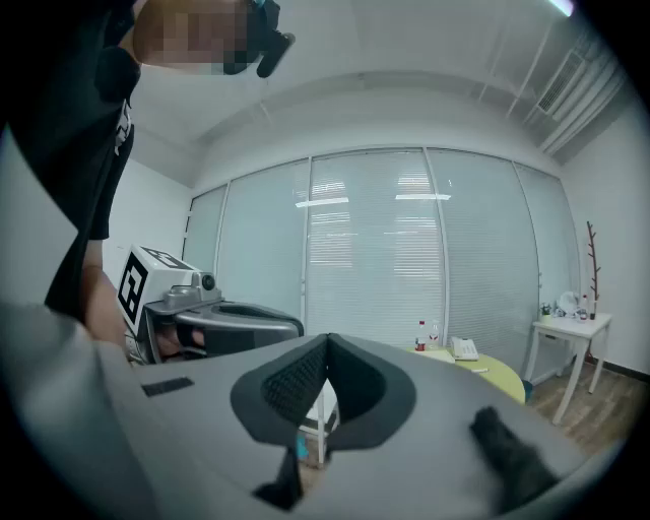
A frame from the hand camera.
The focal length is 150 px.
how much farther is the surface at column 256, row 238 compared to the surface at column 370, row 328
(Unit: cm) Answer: Around 32.6 cm.
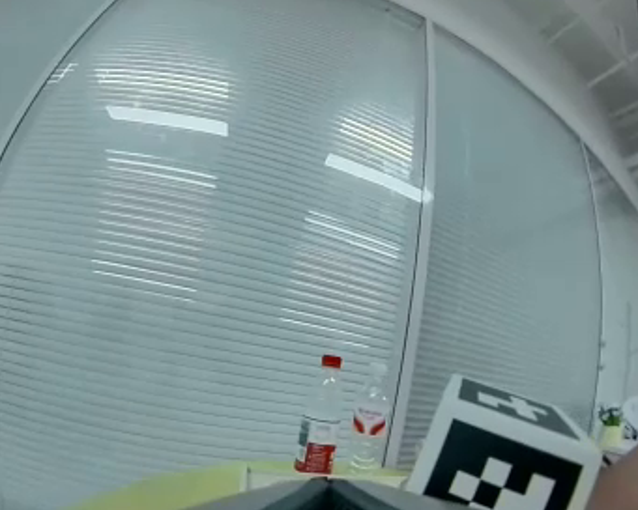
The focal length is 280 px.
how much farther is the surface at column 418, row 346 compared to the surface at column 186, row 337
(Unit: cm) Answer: Around 13.2 cm.
